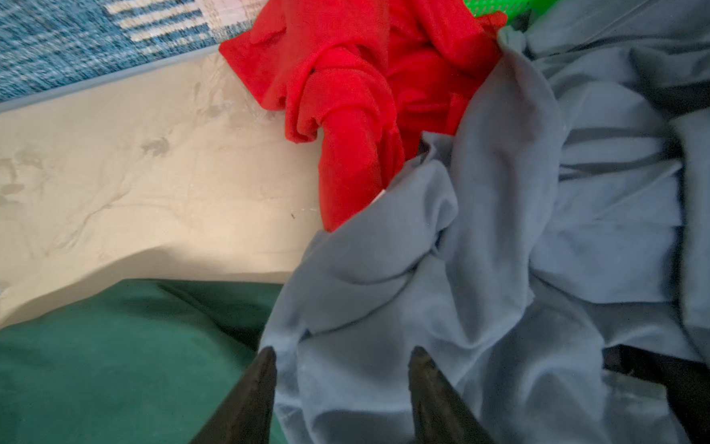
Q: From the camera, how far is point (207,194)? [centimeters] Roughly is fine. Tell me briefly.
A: 22 cm or so.
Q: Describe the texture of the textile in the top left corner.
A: woven, with pale bands
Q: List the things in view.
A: Red, grey-blue and dark green fabric, a bit of black material, a blue and white woven textile, a bright green item, a pale surface and two dark gripper fingers are in view.
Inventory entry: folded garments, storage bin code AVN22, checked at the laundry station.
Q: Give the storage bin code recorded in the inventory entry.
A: The storage bin code is AVN22.
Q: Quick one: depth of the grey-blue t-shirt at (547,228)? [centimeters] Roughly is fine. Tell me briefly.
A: 16 cm or so.
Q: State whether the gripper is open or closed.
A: The gripper is open.
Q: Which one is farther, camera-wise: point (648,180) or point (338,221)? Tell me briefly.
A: Point (648,180) is farther.
